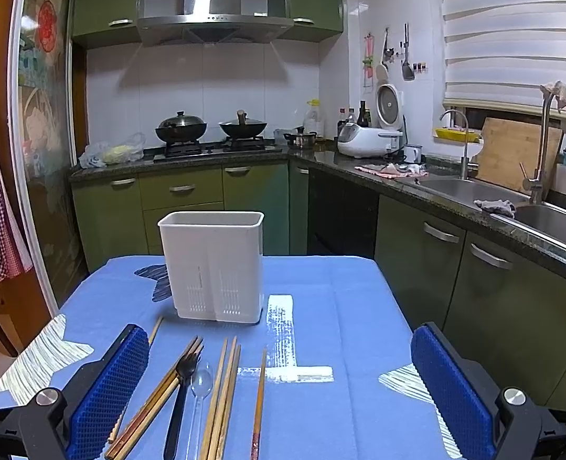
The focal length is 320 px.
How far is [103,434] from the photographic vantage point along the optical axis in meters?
0.065

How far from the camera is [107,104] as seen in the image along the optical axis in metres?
1.883

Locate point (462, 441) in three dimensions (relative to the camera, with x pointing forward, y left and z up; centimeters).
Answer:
(6.4, -4.9, -5.7)

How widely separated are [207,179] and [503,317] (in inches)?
61.53

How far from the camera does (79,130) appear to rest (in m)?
1.722

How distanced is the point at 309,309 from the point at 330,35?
2170 millimetres

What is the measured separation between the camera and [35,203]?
1080 mm

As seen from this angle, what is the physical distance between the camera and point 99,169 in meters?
1.607

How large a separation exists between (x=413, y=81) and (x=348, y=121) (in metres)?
0.512

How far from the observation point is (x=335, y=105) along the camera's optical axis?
2170 millimetres

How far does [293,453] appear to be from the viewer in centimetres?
26.2

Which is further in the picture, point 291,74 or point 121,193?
point 291,74

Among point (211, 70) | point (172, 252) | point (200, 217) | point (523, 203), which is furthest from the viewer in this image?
point (211, 70)

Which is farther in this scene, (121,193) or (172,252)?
(121,193)

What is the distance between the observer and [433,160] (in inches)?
56.51

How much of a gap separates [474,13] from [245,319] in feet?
5.423

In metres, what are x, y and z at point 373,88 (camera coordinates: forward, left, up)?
(1.861, -0.578, 0.898)

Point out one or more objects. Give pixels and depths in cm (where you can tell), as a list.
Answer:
- single red-tipped chopstick [257, 424]: 29.4 cm
- black plastic fork [180, 403]: 31.6 cm
- tabletop [358, 444]: 26.7 cm
- clear plastic spoon [197, 424]
- white rectangular plastic utensil holder [219, 272]: 44.1 cm
